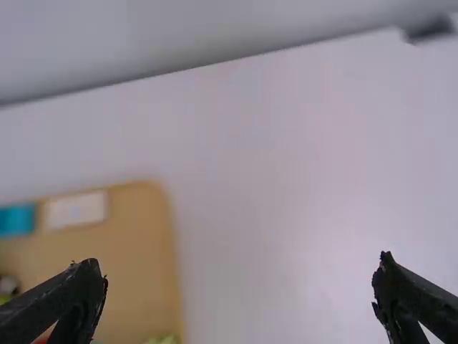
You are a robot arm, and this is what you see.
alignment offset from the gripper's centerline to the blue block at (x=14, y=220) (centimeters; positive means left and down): (23.7, 10.2)
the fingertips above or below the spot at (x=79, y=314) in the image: above
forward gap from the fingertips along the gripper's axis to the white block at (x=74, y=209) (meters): 0.188
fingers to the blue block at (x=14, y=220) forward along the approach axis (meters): 0.175
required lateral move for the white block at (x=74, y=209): left
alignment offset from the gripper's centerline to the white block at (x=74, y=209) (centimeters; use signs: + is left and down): (17.8, 9.7)
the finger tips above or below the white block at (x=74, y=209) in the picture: below
